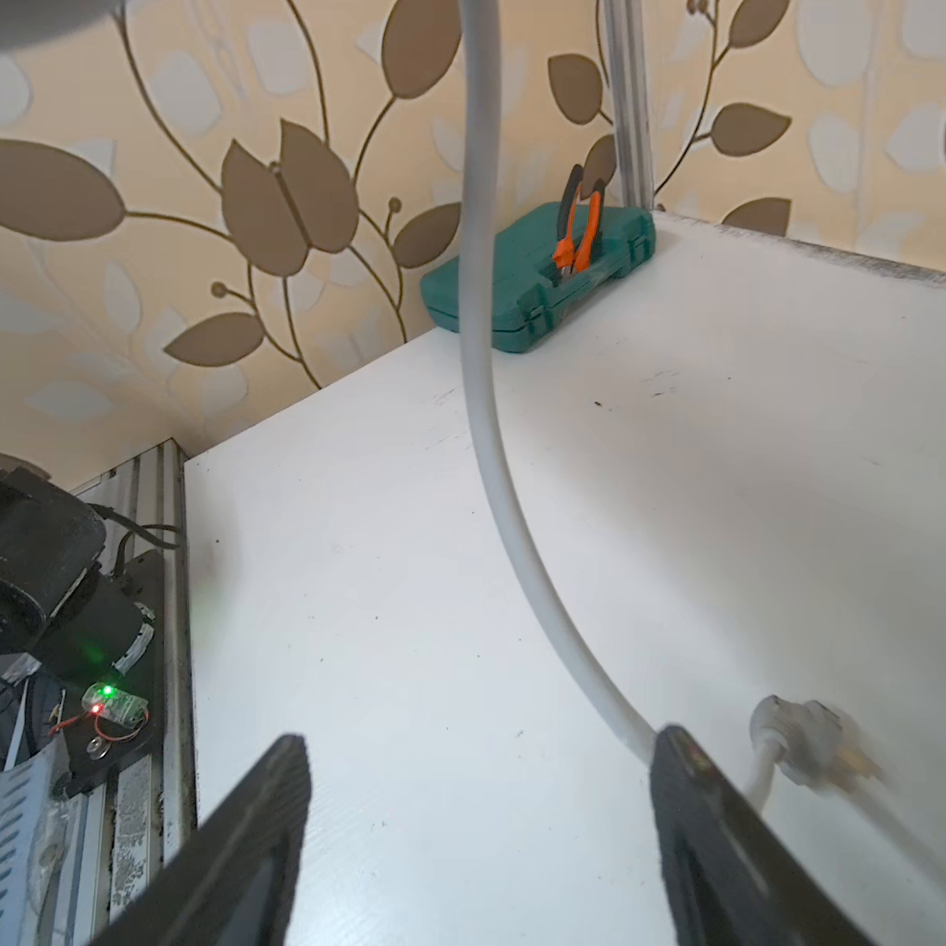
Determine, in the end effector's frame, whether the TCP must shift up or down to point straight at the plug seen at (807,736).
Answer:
It's down.
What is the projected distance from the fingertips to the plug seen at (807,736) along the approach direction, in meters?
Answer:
It's 0.101 m.
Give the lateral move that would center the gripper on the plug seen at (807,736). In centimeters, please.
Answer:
Maybe 15.1 cm to the right.
